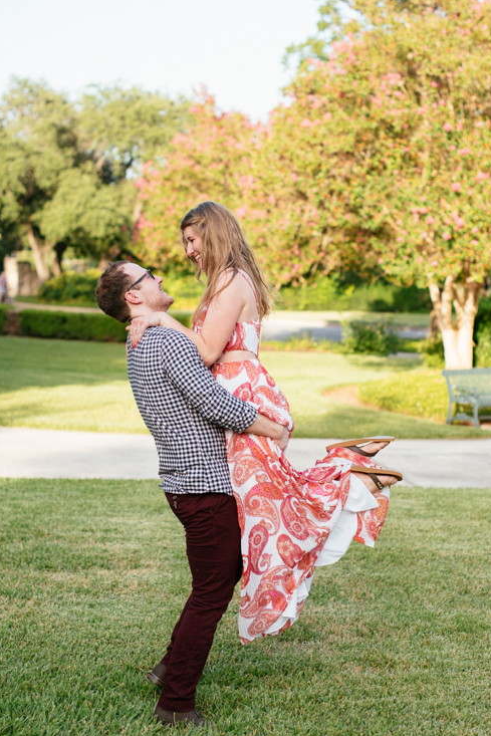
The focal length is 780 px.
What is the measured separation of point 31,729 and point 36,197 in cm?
3750

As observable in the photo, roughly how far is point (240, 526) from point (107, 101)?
4045cm

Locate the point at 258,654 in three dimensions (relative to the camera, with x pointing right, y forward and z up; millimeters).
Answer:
(59, 3505, -1295)

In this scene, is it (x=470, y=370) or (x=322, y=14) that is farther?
(x=322, y=14)

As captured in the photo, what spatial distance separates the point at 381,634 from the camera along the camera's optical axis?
12.1 ft

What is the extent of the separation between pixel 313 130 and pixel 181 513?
9.89 metres

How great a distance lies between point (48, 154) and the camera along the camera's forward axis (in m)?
36.0

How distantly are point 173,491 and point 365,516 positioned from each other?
2.52 feet

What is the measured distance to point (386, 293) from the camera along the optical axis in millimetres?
42943

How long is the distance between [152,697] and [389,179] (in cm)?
942

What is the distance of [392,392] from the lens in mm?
11831

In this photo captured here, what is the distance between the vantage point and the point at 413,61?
11619 mm

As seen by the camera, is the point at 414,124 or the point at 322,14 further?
the point at 322,14

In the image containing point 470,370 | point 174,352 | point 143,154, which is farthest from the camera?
point 143,154

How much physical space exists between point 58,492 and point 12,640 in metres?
2.70

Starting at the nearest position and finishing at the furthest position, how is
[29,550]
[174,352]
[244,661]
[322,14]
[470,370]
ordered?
[174,352] → [244,661] → [29,550] → [470,370] → [322,14]

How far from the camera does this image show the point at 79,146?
1562 inches

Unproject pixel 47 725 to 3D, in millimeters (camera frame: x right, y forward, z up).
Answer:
(-699, 2738, -1262)

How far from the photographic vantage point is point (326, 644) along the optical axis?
141 inches

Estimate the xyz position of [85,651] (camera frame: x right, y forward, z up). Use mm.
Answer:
(-696, 3382, -1235)

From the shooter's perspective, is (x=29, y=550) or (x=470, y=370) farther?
(x=470, y=370)

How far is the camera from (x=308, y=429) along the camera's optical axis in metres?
9.85

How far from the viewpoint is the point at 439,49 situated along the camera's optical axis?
35.5 feet
